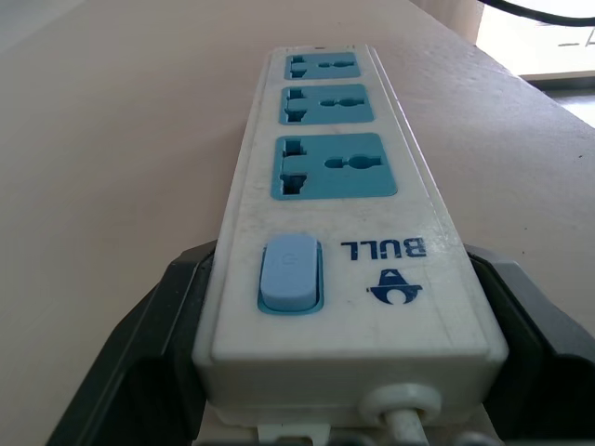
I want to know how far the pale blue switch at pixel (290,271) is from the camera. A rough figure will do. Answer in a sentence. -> The estimated depth of the pale blue switch at pixel (290,271) from the camera is 0.07 m.
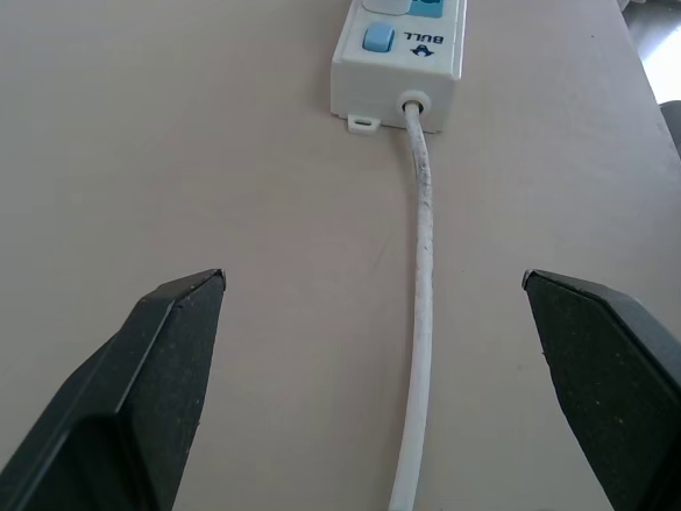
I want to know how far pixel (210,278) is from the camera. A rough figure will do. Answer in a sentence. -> The estimated depth of pixel (210,278) from the camera is 0.09 m.
